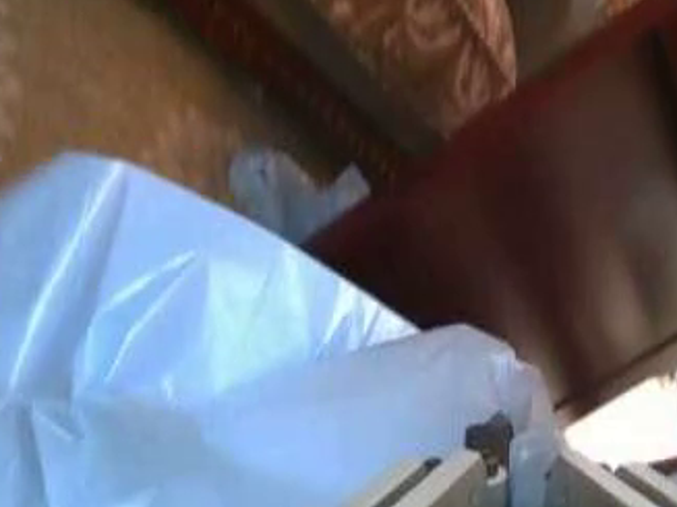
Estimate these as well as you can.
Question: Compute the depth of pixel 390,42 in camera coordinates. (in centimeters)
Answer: 103.3 centimeters

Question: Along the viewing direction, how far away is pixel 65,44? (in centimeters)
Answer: 94.6 centimeters

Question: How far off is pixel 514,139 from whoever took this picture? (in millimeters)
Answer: 748 millimeters

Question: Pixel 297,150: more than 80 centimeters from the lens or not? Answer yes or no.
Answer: yes

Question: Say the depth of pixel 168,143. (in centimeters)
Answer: 103.1 centimeters

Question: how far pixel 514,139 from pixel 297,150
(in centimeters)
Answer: 61.6 centimeters

